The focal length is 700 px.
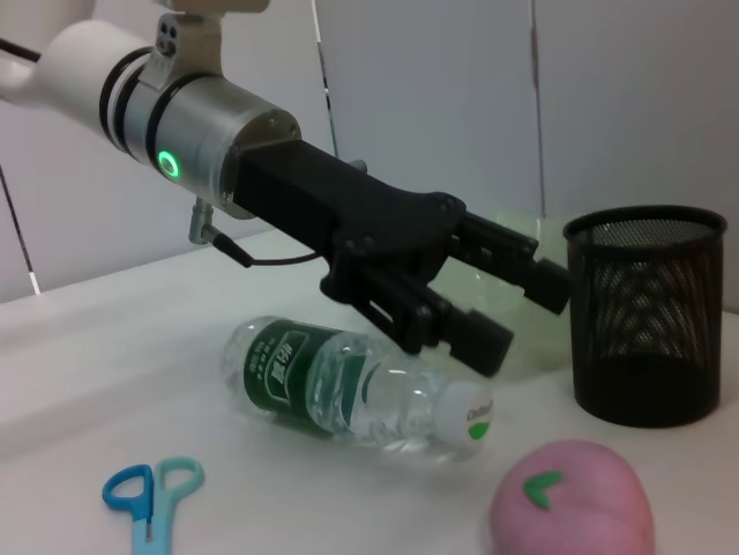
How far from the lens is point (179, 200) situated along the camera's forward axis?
0.864m

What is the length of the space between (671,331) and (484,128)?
353mm

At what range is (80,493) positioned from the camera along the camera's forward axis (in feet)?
1.295

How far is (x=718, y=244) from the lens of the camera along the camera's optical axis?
35.1 cm

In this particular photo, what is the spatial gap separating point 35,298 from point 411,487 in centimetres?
57.2

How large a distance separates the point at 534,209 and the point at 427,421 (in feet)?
1.084

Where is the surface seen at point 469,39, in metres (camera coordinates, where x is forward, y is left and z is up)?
(0.653, -0.085, 0.222)

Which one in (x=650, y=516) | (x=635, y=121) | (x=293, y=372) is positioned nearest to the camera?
(x=650, y=516)

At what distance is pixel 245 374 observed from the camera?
1.388ft

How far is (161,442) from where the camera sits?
17.17 inches

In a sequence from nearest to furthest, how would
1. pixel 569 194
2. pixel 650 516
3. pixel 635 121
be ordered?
pixel 650 516 → pixel 635 121 → pixel 569 194

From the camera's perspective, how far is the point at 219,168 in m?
0.327

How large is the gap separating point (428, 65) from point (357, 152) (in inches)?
8.33

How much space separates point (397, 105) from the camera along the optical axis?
2.589 ft

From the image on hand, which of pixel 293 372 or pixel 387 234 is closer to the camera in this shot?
pixel 387 234

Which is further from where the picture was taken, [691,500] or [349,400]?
[349,400]

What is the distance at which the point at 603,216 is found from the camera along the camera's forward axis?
0.416 m

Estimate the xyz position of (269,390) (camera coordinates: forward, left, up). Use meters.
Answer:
(0.409, 0.063, -0.065)

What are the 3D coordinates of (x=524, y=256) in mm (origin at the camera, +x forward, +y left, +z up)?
(319, -67, 11)

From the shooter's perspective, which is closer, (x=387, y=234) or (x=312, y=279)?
(x=387, y=234)

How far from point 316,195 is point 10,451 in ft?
0.956

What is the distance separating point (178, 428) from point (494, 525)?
23.5cm

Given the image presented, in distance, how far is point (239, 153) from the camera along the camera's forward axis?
328 millimetres
